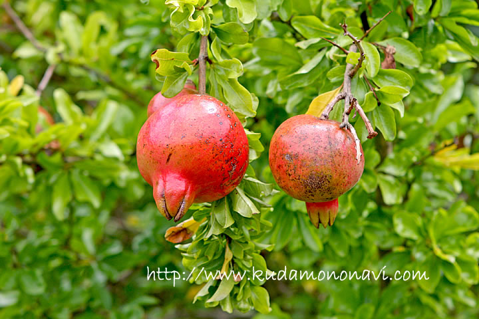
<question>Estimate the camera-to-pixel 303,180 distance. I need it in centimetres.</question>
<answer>49.8 cm</answer>
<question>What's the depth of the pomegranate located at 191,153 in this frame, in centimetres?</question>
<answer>49.1 cm</answer>
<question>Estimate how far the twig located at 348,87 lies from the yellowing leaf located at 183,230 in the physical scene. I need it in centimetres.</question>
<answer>18.6 cm</answer>
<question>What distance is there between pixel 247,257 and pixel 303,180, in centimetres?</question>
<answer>10.9 cm</answer>
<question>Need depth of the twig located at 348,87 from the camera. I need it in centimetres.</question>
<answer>52.5 cm</answer>
